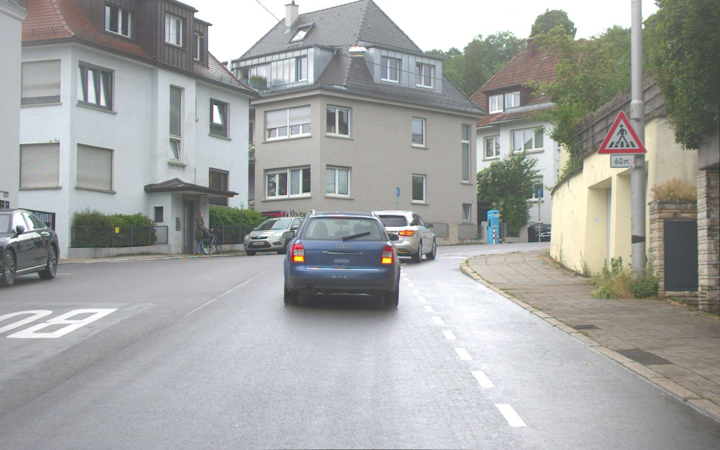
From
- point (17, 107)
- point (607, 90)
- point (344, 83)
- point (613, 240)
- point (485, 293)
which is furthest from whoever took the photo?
point (344, 83)

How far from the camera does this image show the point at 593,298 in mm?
21684

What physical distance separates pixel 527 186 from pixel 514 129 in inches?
315

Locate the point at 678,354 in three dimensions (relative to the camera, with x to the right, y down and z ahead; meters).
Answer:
(3.35, 1.39, 13.42)

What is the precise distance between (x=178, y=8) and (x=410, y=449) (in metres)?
45.4

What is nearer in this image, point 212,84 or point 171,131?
point 171,131

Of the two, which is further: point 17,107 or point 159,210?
point 159,210

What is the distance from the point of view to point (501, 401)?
33.5ft

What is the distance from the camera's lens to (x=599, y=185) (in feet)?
93.4

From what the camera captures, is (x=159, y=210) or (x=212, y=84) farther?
(x=212, y=84)

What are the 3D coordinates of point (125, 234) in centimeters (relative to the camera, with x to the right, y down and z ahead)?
(-844, 50, 4682)

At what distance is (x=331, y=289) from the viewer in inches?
715

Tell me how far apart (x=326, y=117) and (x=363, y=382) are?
53.0 m

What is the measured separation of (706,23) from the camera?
52.5 feet

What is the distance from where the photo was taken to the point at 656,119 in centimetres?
2357

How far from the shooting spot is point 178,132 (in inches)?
2022

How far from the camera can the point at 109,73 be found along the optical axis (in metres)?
48.1

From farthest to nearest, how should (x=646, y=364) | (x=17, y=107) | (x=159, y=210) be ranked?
(x=159, y=210), (x=17, y=107), (x=646, y=364)

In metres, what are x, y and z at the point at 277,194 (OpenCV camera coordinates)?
(-4.14, -1.33, 66.45)

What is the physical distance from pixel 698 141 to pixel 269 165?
1932 inches

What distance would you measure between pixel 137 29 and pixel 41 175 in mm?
8436

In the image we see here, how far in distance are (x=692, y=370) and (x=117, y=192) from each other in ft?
125

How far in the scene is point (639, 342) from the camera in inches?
583
